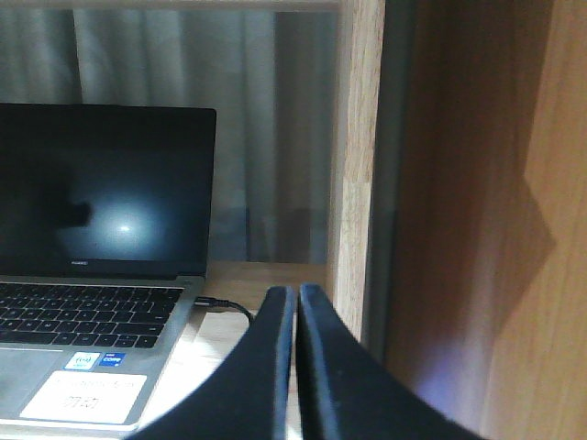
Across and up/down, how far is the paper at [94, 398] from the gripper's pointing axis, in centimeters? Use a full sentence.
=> Aligning the claw with the paper at [94, 398] in the tool frame takes 15.6 centimeters left and 20.4 centimeters down.
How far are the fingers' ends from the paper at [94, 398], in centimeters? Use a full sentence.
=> The paper at [94, 398] is located 31.8 centimeters from the end effector's fingertips.
